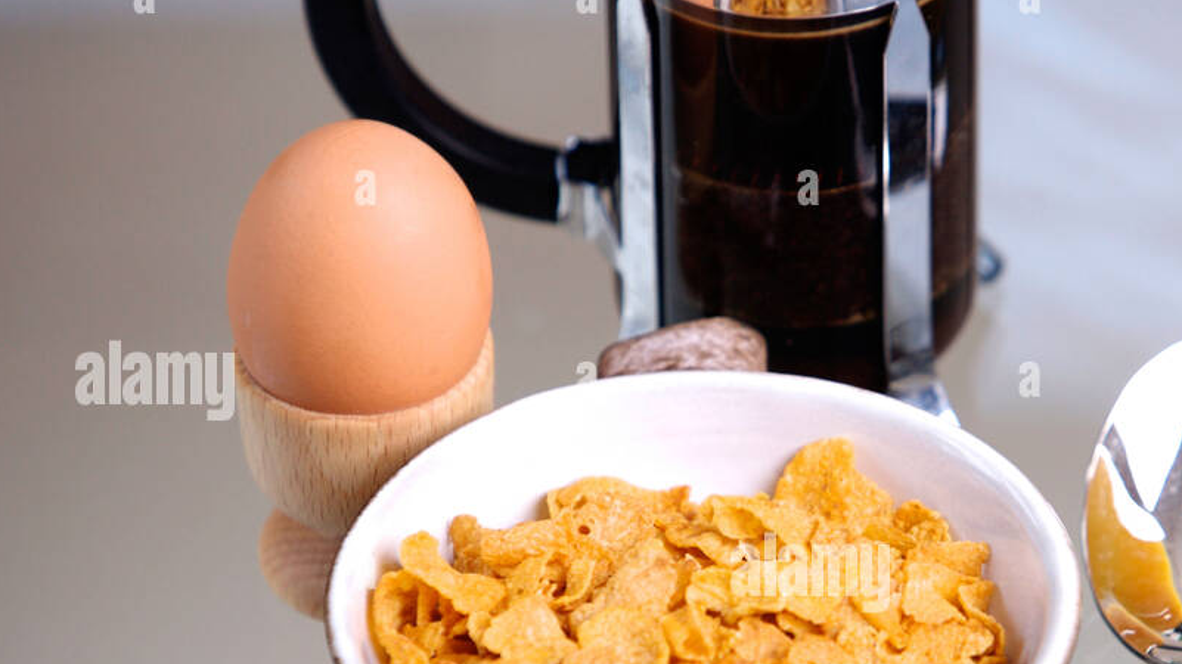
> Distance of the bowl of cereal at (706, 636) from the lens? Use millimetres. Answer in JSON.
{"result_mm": 609}
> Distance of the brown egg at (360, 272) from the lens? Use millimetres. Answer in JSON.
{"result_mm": 617}
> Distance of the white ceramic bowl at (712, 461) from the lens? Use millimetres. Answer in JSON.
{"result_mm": 653}
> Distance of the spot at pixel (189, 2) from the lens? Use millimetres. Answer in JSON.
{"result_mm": 807}
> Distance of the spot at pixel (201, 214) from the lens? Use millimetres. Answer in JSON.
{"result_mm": 760}
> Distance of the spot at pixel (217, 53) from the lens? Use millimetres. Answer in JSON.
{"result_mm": 797}
